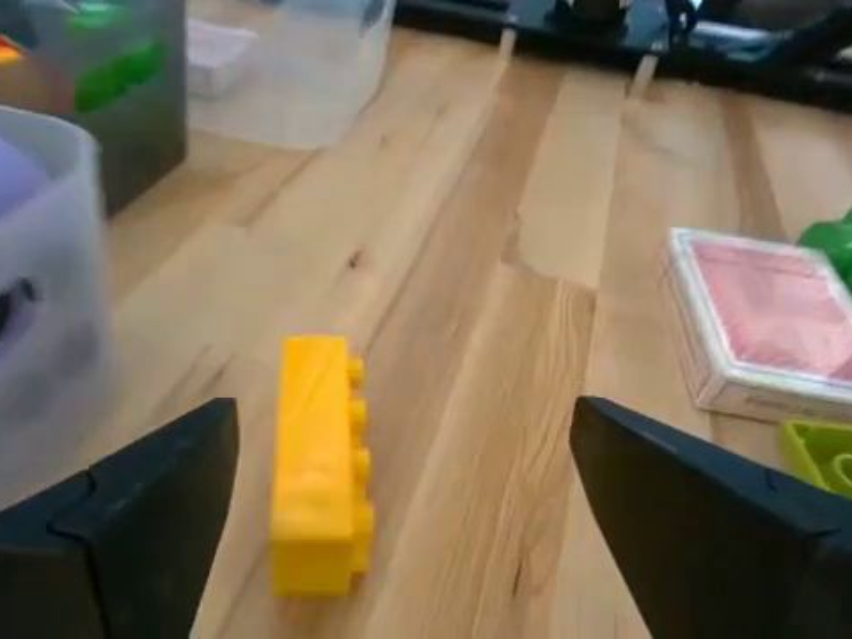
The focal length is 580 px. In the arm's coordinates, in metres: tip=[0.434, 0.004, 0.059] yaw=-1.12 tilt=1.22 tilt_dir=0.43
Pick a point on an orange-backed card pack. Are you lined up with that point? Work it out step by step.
Orange-backed card pack: pixel (787, 357)
Going straight down, the gripper lands at: (383, 586)
Error right in the image: about 0.140 m
Error up in the image: about 0.072 m
Image right, in the arm's axes = (cos(yaw), sin(yaw)) = (cos(-1.12), sin(-1.12)) = (0.436, -0.900)
Image up, in the arm's axes = (-sin(yaw), cos(yaw)) = (0.900, 0.436)
Move = error right * image right + error up * image up = 0.140 * (0.436, -0.900) + 0.072 * (0.900, 0.436) = (0.126, -0.095) m
Target = tip + move = (0.434, 0.004) + (0.126, -0.095) = (0.560, -0.091) m
Distance to move = sqrt(0.126^2 + (-0.095)^2) = 0.158 m
Lined up (within 0.02 m)? 0.158 >= 0.02, so no
